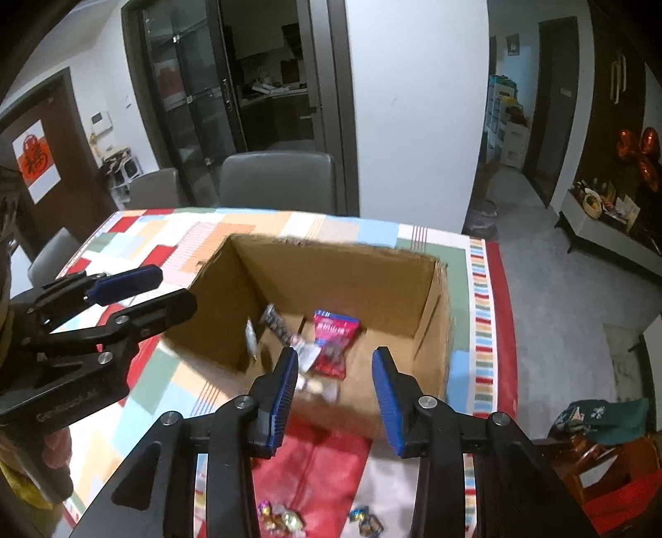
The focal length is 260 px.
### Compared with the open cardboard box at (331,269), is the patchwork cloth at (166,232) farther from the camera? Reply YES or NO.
YES

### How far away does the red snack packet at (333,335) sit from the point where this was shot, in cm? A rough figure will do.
31 centimetres

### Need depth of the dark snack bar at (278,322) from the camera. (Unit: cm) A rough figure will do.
34 centimetres

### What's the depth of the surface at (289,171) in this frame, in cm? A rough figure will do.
59 centimetres

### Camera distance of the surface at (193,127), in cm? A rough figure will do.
133 centimetres

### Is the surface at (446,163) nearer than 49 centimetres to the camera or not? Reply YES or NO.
NO

